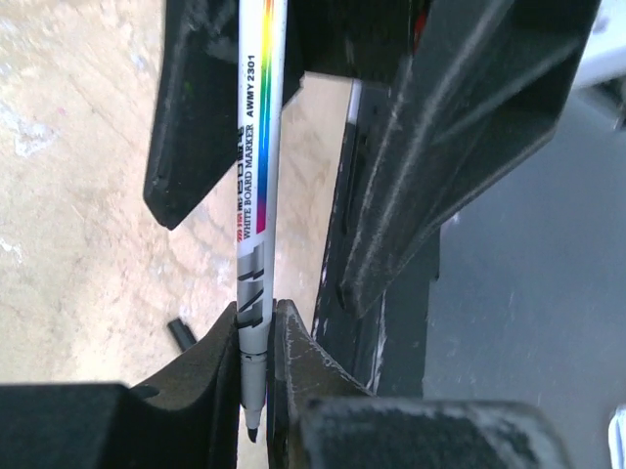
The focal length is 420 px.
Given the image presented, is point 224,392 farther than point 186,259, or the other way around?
point 186,259

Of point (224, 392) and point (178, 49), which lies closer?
point (224, 392)

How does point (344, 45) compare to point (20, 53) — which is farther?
point (20, 53)

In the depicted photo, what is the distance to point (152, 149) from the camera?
117 millimetres

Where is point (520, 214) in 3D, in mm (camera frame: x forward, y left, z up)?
(519, -248, 24)

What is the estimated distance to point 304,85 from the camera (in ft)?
1.42

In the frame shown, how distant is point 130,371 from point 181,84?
22.3 cm

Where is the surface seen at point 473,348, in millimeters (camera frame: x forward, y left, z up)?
(413, -154, -110)

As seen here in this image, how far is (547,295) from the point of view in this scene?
0.49 m

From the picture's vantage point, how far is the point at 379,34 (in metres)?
0.14

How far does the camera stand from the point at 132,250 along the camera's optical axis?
0.30m

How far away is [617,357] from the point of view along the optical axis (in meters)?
0.51

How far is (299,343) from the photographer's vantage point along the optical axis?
0.10 m

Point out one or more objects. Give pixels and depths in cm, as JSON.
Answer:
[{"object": "marker", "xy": [261, 147], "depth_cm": 9.9}]

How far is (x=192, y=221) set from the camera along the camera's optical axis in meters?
0.33

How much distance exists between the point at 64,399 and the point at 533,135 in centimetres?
12.3

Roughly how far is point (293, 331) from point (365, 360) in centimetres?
26.1

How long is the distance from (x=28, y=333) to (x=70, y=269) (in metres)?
0.05
